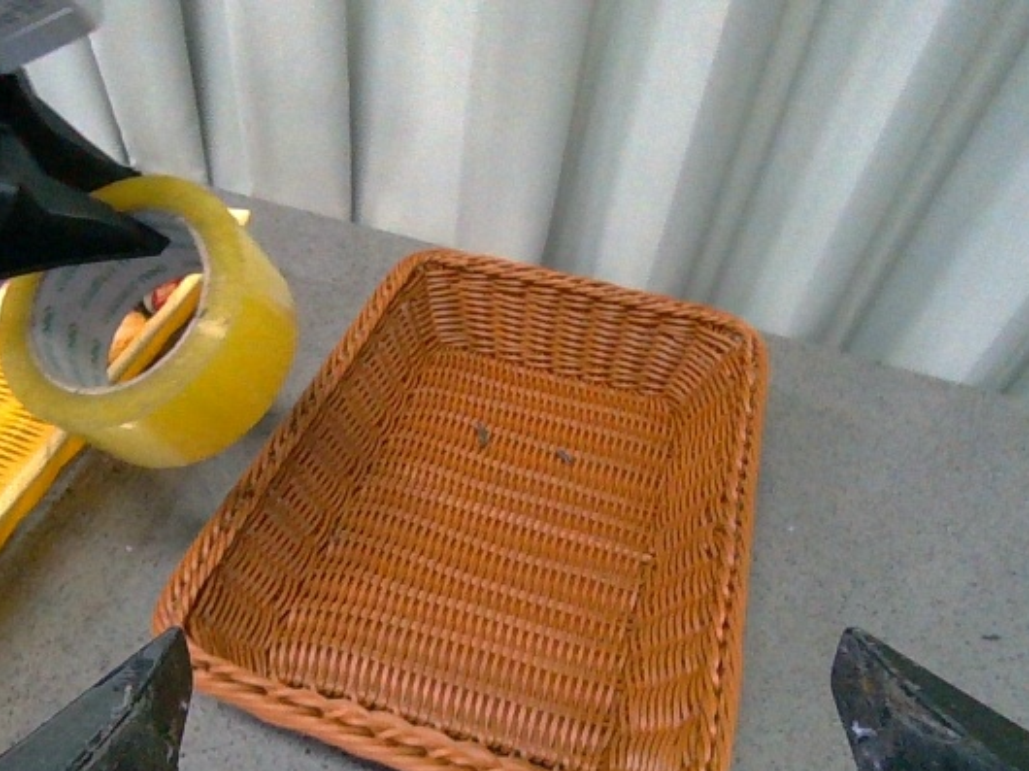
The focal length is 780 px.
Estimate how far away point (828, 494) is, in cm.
49.3
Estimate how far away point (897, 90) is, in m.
0.479
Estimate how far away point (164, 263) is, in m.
0.342
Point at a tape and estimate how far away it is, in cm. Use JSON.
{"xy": [202, 397], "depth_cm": 29.0}
